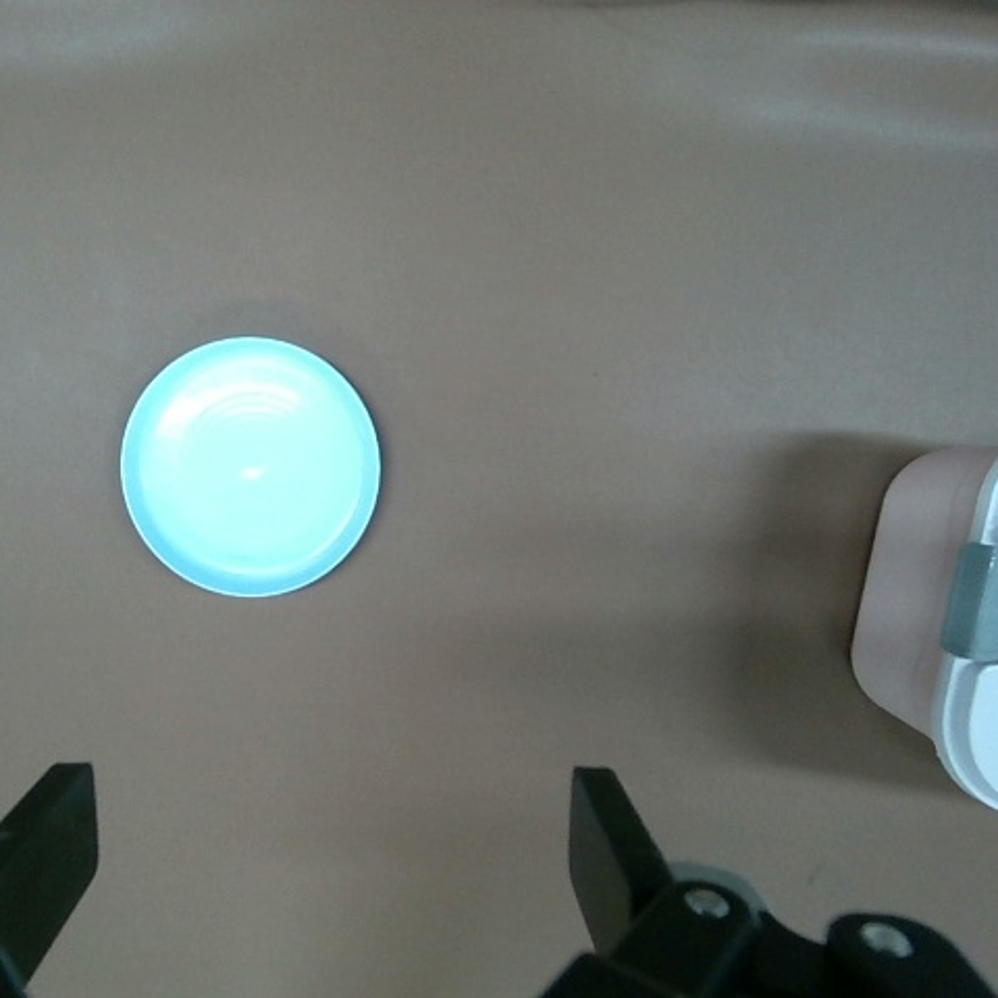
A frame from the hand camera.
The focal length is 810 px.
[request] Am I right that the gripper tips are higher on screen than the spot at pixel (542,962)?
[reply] yes
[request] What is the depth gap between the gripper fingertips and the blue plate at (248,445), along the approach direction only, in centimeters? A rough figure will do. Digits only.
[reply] 43
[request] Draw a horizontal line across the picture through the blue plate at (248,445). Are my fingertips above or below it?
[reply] below
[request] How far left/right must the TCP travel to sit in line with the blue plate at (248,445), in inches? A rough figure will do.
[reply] 3 to the left
